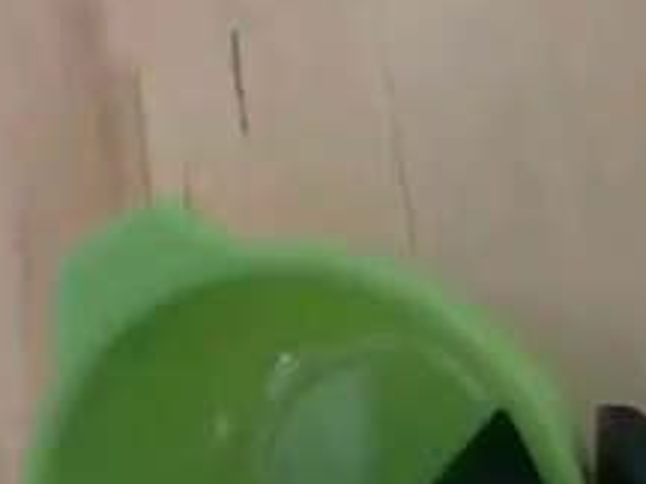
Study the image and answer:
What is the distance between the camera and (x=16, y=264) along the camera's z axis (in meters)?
0.157

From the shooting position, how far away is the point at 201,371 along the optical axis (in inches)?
4.89

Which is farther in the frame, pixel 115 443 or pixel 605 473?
pixel 115 443

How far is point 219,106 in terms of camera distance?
145mm

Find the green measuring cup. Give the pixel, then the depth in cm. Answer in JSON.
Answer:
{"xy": [285, 464], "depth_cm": 12.7}

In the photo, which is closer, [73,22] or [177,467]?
[177,467]

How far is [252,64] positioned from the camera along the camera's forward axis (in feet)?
0.470

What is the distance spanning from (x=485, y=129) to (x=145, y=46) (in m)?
0.055

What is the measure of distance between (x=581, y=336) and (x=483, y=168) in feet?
0.083

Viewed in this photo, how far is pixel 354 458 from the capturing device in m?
0.124

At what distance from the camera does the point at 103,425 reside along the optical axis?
0.120 meters

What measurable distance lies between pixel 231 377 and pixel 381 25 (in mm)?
51

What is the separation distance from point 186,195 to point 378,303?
39 mm

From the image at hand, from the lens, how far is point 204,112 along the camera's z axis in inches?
5.74

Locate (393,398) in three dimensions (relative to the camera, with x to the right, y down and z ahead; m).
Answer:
(0.009, 0.020, 0.122)

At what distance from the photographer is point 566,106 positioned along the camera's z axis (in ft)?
0.399

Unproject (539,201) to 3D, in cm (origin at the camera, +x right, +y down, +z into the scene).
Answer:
(2.8, -0.5, 12.1)

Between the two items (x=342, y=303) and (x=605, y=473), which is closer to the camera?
(x=605, y=473)
